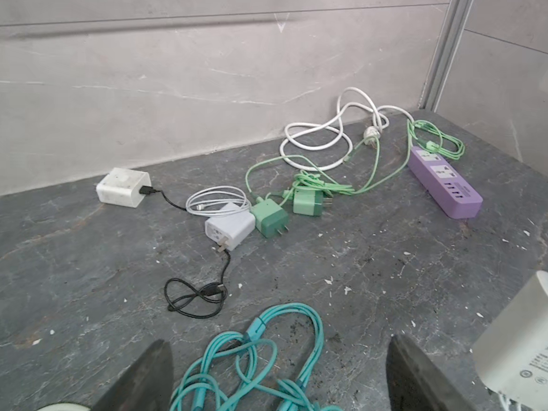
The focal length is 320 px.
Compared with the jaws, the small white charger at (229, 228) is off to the left.
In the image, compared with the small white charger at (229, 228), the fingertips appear lower.
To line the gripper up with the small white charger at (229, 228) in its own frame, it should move 6.5 cm left and 15.6 cm down.
